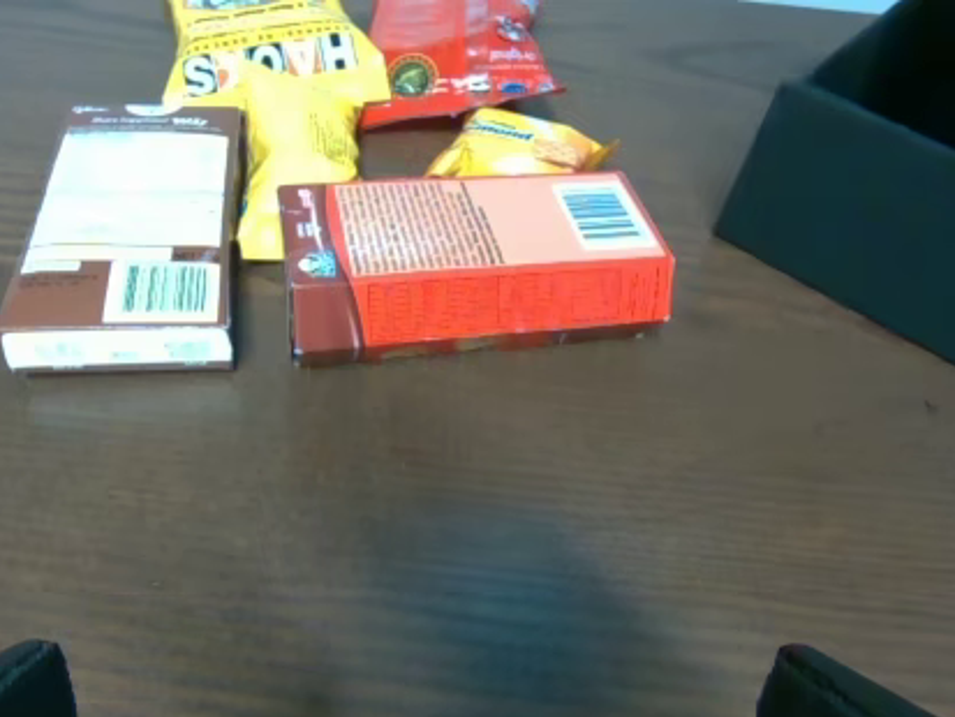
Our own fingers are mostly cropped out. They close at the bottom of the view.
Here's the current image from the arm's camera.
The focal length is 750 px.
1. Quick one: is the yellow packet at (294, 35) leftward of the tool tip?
yes
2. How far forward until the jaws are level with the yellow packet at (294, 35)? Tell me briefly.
Around 14.1 in forward.
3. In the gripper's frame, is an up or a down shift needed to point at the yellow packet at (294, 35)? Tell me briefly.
Shift up.
